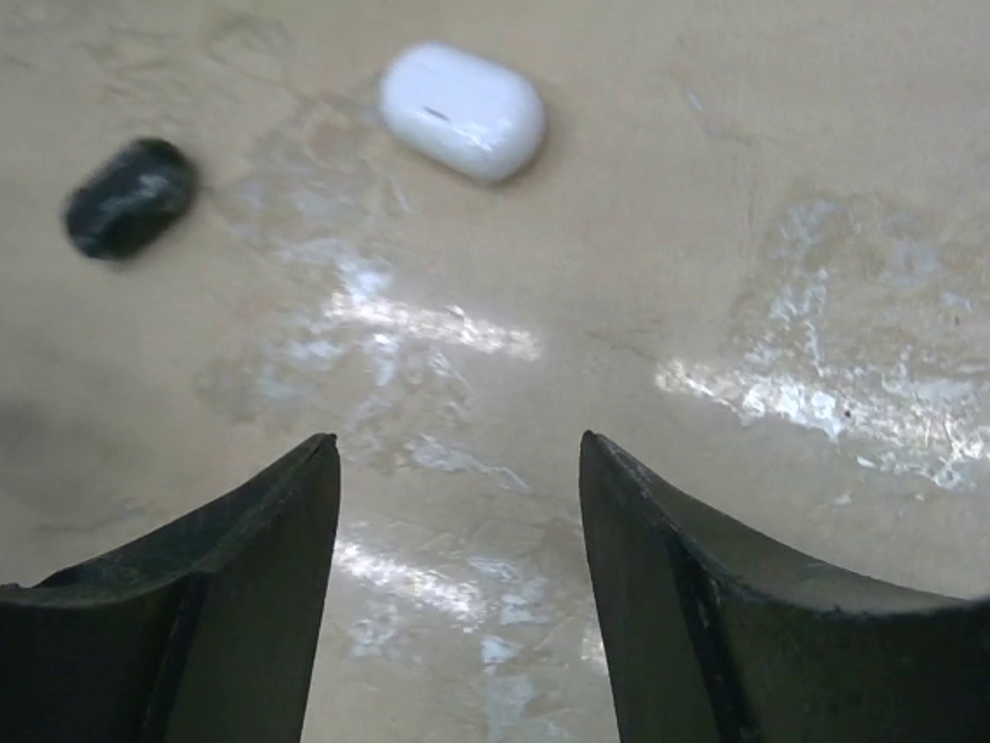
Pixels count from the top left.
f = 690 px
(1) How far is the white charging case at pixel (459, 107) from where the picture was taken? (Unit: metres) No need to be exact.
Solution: 0.24 metres.
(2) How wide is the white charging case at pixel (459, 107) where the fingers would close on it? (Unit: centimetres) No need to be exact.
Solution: 4 centimetres.
